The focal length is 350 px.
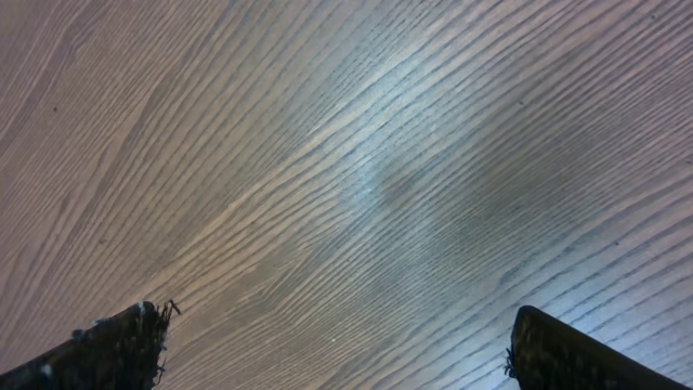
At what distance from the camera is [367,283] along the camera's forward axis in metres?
0.273

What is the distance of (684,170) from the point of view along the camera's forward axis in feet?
0.674

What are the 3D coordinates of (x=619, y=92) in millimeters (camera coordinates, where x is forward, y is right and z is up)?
(208, 165, 60)

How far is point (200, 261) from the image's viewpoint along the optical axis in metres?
0.314

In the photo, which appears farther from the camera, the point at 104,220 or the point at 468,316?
the point at 104,220

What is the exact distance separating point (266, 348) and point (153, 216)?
0.158 m

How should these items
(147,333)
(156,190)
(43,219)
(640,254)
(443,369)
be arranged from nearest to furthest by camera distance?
(147,333) → (640,254) → (443,369) → (156,190) → (43,219)

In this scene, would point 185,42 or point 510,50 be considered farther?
point 185,42

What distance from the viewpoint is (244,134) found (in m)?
0.282

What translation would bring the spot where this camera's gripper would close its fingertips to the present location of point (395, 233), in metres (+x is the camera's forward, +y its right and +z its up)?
(0.166, 0.039, 0.005)

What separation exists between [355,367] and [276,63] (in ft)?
0.821

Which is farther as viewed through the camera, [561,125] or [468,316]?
[468,316]

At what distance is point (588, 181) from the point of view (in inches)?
8.67

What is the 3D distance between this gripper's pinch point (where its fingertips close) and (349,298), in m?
0.191

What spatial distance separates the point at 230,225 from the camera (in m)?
0.300

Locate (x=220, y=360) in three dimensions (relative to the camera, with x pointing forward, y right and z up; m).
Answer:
(0.326, -0.115, -0.156)

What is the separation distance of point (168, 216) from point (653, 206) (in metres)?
0.363

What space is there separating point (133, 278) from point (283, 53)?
25.9cm

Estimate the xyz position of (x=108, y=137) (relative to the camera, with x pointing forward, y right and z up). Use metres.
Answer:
(0.321, -0.216, 0.052)

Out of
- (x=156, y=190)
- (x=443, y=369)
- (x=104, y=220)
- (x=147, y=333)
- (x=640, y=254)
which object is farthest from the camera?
(x=104, y=220)

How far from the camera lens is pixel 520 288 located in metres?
0.242

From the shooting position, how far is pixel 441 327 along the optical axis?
0.262 m

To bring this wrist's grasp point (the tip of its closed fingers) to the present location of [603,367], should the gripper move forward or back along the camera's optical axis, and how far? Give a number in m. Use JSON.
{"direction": "back", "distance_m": 0.031}

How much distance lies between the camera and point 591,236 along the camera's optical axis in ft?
0.736

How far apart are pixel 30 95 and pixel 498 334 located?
470 mm

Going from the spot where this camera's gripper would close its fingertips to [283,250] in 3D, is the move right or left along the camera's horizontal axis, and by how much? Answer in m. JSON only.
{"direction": "left", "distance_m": 0.049}

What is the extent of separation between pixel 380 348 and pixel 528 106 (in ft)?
0.679
